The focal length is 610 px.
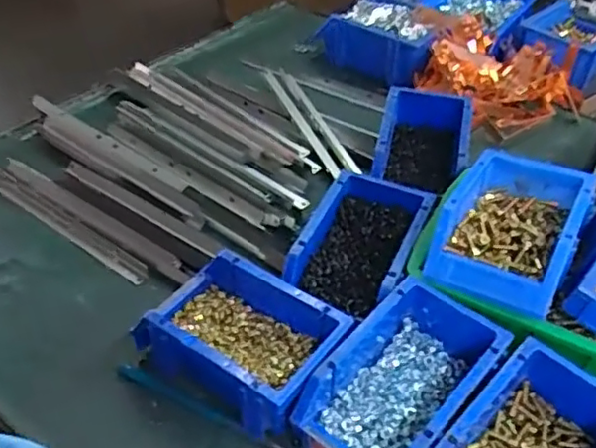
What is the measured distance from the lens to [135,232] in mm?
650

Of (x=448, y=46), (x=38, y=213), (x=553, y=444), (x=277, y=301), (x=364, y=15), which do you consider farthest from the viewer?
(x=364, y=15)

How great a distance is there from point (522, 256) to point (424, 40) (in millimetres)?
424

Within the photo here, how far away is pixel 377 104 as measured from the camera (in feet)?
2.800

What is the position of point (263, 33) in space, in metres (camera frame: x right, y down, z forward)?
(-0.053, -0.300, 0.988)

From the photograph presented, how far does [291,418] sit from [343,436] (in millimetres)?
44

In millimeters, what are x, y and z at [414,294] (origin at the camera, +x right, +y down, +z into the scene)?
(105, 64, 550)

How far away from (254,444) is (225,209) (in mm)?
279

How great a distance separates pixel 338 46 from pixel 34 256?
0.514 m

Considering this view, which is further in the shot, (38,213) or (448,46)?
(448,46)

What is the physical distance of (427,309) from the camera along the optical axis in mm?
548

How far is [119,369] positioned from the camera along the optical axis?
528 mm

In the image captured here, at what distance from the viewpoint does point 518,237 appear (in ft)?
1.735

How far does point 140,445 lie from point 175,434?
33 millimetres

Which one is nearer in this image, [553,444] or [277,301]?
[553,444]

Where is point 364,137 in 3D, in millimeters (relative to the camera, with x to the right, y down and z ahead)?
(90, -115, 823)

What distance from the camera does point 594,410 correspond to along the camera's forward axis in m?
0.465

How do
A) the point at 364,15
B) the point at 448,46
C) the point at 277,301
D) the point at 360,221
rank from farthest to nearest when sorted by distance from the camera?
the point at 364,15
the point at 448,46
the point at 360,221
the point at 277,301

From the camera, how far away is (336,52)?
0.906 meters

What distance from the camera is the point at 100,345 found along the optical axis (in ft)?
1.802

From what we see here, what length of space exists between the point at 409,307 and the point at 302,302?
0.103 metres

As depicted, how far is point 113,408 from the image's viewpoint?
0.522 meters
